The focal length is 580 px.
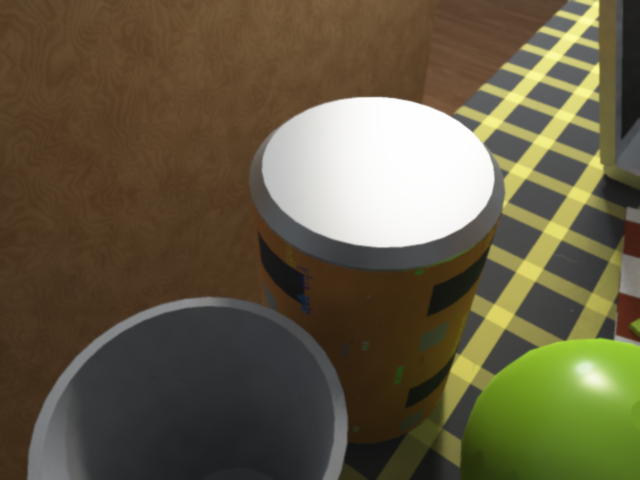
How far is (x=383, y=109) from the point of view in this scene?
0.184 m

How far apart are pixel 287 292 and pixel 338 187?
1.34 inches

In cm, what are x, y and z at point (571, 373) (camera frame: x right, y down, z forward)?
(7.0, 3.7, 16.1)

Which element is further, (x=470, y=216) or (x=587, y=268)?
(x=587, y=268)

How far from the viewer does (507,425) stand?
16.0 cm

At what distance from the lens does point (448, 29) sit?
1697mm

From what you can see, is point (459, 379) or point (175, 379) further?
point (459, 379)

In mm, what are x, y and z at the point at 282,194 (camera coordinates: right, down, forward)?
(-10, -12, 157)

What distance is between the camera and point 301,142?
172 millimetres

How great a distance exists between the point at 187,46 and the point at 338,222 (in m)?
0.294

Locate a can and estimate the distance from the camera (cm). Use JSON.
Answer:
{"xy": [376, 247], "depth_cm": 14.4}

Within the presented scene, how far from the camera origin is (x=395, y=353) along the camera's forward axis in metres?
0.173

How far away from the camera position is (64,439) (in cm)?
14.1

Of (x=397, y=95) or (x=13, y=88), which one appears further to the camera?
(x=397, y=95)

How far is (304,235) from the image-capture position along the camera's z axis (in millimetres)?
148

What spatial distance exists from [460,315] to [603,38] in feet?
0.620

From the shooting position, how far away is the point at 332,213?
15.2 centimetres

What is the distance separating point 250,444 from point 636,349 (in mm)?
127
